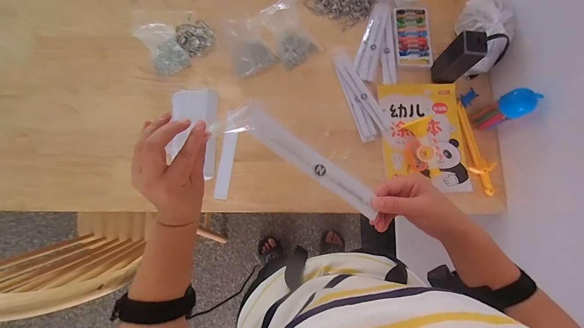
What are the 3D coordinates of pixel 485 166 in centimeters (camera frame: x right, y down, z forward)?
(42.7, 0.5, 60.0)

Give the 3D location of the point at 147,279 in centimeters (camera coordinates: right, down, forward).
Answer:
(-16.1, 12.9, 30.3)

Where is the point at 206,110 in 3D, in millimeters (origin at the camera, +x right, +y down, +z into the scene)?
(-196, -122, 621)

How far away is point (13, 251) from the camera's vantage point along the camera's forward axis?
1217mm

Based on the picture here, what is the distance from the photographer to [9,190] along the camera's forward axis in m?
0.58

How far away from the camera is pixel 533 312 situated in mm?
315

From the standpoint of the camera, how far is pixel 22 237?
120.7 centimetres

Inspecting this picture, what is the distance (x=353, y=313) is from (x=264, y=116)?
223mm

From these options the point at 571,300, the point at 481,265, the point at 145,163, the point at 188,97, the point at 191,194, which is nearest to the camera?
the point at 145,163

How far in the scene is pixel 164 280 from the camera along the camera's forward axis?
30.6 cm

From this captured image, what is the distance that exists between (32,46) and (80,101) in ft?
0.63

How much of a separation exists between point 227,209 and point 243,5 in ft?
1.67

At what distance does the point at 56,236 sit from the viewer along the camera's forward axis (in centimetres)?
126.1

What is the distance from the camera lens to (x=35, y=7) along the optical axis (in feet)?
2.22

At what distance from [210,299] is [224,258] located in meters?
0.18

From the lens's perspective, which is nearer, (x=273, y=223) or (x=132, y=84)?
(x=132, y=84)

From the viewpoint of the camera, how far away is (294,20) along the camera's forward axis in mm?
654

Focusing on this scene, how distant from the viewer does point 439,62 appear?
63.9 centimetres

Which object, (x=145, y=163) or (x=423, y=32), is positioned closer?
(x=145, y=163)

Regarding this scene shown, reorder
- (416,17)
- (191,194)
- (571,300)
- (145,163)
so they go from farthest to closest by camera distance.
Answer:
(416,17), (571,300), (191,194), (145,163)

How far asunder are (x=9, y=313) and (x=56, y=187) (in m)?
0.26

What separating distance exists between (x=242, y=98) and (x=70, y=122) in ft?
1.28

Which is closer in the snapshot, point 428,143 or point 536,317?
point 536,317
